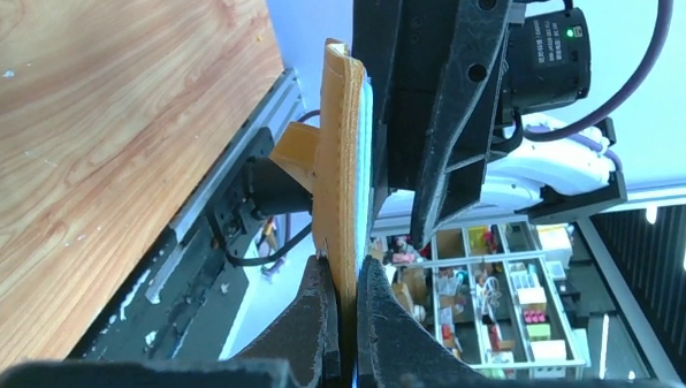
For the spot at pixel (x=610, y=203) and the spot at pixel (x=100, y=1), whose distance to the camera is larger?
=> the spot at pixel (x=610, y=203)
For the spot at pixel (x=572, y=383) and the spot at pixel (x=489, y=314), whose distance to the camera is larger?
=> the spot at pixel (x=489, y=314)
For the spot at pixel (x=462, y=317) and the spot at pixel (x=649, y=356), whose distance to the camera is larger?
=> the spot at pixel (x=462, y=317)
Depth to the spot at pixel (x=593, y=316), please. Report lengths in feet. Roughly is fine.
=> 15 ft
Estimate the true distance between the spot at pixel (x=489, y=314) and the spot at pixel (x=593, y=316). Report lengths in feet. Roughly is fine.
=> 3 ft
